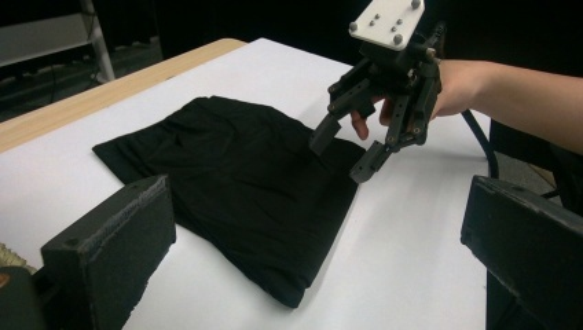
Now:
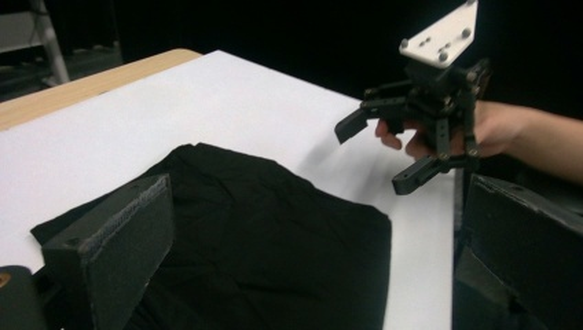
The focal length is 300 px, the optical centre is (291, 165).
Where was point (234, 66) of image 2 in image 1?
[278, 51]
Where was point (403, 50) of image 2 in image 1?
moved
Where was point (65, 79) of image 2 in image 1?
[111, 74]
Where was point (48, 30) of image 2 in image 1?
[96, 30]
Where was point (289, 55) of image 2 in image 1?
[320, 41]
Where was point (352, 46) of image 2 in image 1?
hidden
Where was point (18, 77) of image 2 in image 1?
[71, 74]
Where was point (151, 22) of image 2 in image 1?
[188, 16]
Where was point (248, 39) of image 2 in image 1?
[279, 27]
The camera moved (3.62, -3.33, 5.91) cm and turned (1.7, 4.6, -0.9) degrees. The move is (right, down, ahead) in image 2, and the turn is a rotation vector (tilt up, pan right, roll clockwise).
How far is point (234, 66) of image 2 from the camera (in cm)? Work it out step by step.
In image 1: (278, 51)
Lens distortion: small
Without the rotation = (278, 51) rotated by (-1.7, -4.6, 0.9) degrees = (256, 60)
Parallax in x = 256 - 234 = 22 px
Pixels from centre = 256 - 291 = -35 px
Depth = (focal length · move right - pixels from centre · move ahead) / parallax = (300 · 3.62 - (-35) · 5.91) / 22 = (1086 - (-206.85)) / 22 = 1292.85 / 22 = 58.8 cm
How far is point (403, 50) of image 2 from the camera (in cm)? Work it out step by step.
In image 1: it moved, so can't triangulate
Depth ≈ 27.6 cm
